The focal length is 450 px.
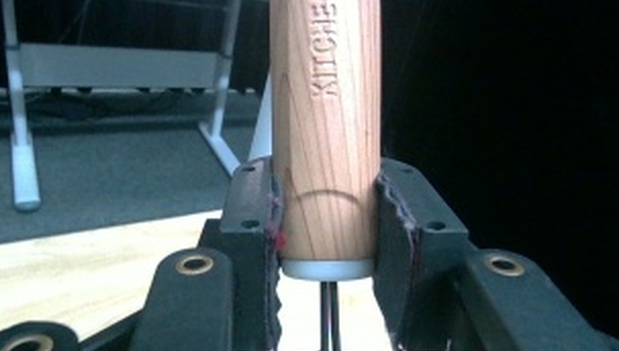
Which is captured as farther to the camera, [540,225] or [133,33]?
[133,33]

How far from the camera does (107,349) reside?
2.47 inches

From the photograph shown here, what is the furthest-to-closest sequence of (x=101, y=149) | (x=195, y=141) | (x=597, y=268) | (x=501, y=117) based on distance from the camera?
(x=195, y=141) → (x=101, y=149) → (x=501, y=117) → (x=597, y=268)

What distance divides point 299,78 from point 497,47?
135.4 cm

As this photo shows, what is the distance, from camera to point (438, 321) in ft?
0.26

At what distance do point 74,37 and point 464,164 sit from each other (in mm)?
1452

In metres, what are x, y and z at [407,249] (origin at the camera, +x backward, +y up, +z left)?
(-0.078, -0.013, -0.017)

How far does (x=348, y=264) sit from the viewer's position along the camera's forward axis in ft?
0.31

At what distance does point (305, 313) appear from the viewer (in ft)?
1.50

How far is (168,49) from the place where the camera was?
1620 millimetres

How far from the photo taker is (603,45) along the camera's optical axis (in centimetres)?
107.4

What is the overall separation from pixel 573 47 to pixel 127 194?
134.7 centimetres

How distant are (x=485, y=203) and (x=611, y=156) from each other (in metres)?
0.37

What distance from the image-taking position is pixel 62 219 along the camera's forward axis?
1.27 m

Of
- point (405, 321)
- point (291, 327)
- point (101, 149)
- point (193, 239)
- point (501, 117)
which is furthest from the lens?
point (101, 149)

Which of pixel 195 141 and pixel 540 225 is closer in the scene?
pixel 540 225

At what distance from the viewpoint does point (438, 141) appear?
4.984 ft

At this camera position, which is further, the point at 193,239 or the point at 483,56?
the point at 483,56

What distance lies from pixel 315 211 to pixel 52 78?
1.63 meters

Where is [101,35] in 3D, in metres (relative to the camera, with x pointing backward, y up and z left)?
(-1.640, 0.532, 0.791)

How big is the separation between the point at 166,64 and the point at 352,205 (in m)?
1.67

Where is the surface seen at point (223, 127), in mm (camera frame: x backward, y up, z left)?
(-2013, 219, 394)

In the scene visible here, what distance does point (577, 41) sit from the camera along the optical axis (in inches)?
43.98
